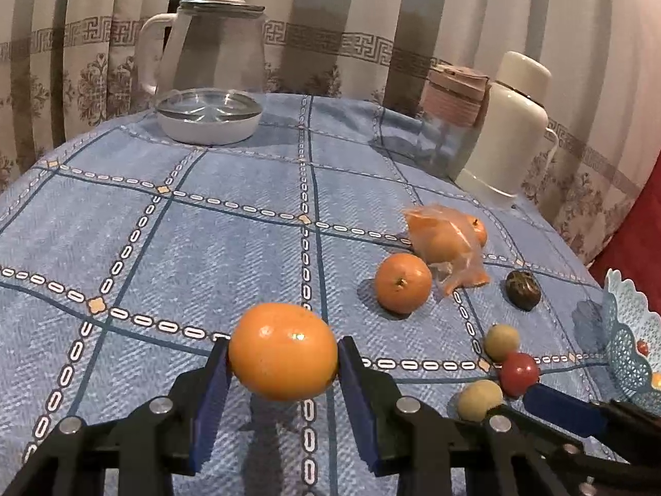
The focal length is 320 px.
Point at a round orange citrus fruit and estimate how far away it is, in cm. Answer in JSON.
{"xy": [280, 348], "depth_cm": 10.2}
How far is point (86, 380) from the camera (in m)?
0.13
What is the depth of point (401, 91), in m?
0.53
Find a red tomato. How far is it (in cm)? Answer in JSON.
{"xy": [519, 371], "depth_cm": 15.3}
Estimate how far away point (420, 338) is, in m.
0.19
